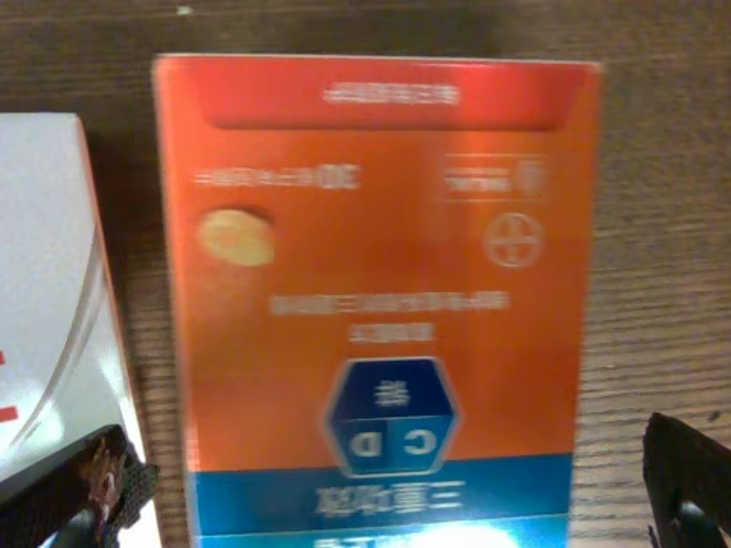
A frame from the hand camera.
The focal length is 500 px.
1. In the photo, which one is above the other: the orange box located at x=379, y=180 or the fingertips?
In the photo, the orange box located at x=379, y=180 is above the fingertips.
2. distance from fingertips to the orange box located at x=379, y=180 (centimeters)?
The fingertips are 5.2 cm from the orange box located at x=379, y=180.
